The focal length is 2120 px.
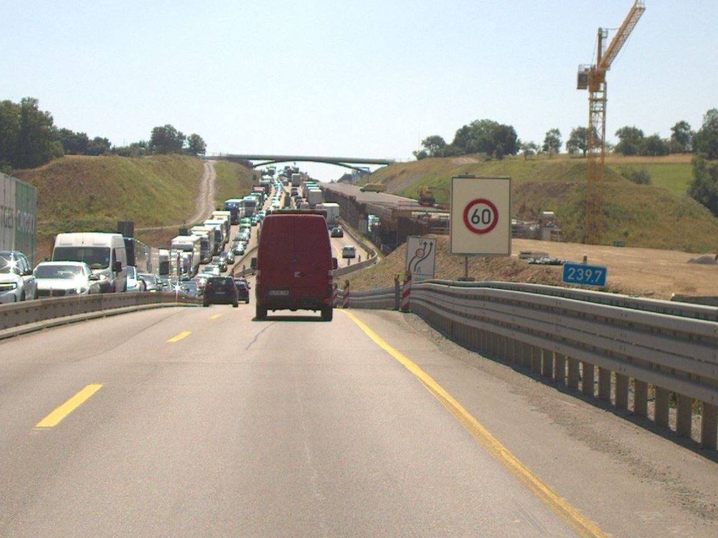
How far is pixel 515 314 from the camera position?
30.5 metres

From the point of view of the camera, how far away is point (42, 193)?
222ft

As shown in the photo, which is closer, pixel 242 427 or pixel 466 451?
pixel 466 451

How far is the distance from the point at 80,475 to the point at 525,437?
4.93 m

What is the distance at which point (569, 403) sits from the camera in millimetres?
21256

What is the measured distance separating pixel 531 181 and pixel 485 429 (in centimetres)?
2752

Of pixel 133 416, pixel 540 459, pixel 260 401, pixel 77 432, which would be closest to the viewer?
pixel 540 459

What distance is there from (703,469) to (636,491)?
1.61 m

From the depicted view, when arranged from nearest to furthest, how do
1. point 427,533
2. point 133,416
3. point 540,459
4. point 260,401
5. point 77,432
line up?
point 427,533 < point 540,459 < point 77,432 < point 133,416 < point 260,401

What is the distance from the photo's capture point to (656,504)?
13.3 metres

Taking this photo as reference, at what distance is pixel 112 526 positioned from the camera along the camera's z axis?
11.6 metres

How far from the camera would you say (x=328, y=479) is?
1419 cm

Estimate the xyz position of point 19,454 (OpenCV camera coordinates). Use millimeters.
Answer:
(-2481, 1346, 15415)

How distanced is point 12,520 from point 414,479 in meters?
3.60

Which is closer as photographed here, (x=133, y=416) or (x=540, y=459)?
(x=540, y=459)

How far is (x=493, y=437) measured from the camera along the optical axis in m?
17.5

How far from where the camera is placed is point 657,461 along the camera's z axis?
52.4 ft

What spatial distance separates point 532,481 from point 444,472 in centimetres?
71

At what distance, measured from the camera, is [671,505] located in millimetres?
13220

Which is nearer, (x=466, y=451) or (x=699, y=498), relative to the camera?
(x=699, y=498)

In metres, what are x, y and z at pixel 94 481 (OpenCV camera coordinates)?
(-1.73, 1.38, 13.76)

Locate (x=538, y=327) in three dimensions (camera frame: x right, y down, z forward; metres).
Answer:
(2.38, 0.77, 28.07)

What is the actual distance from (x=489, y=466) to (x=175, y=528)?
4.42m
